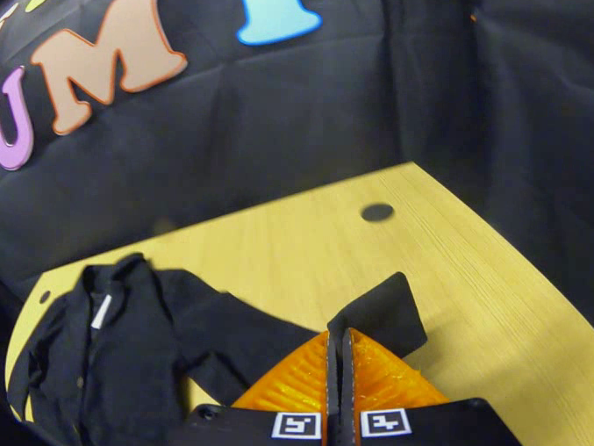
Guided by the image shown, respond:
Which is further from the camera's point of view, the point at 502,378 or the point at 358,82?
the point at 358,82

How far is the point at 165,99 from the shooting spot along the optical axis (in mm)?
490

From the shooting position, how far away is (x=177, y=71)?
18.19 inches

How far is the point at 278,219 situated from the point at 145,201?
34.4 cm

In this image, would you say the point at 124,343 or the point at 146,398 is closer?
the point at 146,398

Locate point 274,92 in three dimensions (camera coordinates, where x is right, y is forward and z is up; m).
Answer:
(-0.050, 0.507, 0.285)

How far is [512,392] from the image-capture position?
14.8cm

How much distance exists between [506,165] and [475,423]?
0.809 m

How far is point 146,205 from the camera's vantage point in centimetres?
60.7

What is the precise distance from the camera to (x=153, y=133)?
524 mm

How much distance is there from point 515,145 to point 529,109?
124 millimetres

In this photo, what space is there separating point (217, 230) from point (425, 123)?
19.98 inches

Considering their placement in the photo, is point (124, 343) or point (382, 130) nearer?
point (124, 343)

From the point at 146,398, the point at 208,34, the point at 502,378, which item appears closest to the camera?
the point at 502,378

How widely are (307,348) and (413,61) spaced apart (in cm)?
63.1

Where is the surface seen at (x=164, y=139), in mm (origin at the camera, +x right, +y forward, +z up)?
(-279, 536, 198)

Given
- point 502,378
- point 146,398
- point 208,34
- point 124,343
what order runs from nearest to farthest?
1. point 502,378
2. point 146,398
3. point 124,343
4. point 208,34

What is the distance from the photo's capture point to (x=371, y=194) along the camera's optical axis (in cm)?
47.8

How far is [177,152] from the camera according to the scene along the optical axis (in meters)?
0.554

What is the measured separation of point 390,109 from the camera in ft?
1.762

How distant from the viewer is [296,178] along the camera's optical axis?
60.3 cm

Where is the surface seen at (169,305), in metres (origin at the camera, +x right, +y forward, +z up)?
(-0.183, 0.366, -0.129)

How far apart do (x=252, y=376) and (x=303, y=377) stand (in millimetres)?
189
